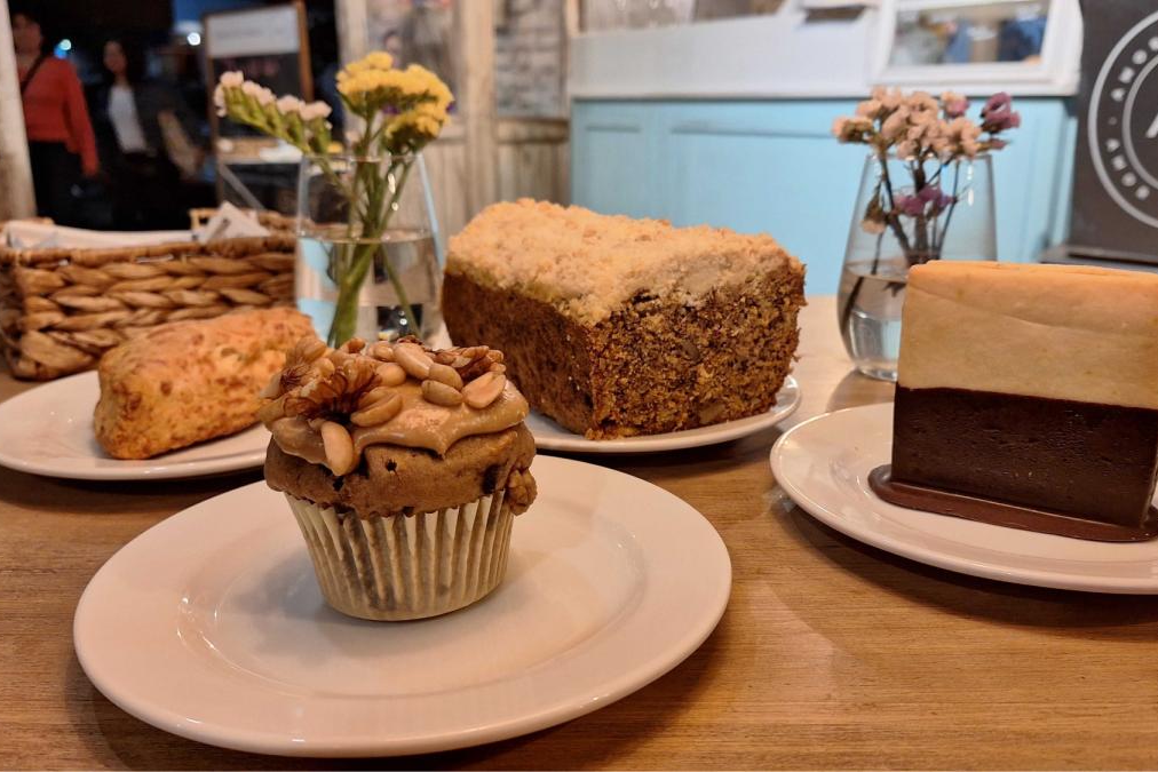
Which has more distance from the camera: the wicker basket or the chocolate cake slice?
The wicker basket.
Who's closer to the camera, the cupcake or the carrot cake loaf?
The cupcake.
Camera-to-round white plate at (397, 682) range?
Around 0.321m.
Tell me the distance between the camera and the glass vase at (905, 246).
Around 0.573m.
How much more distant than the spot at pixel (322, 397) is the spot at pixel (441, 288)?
Around 0.264m.
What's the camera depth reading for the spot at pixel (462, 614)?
Around 0.356m.
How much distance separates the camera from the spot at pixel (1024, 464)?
Around 0.397m.
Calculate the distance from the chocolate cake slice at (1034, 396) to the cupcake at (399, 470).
Around 0.207m.
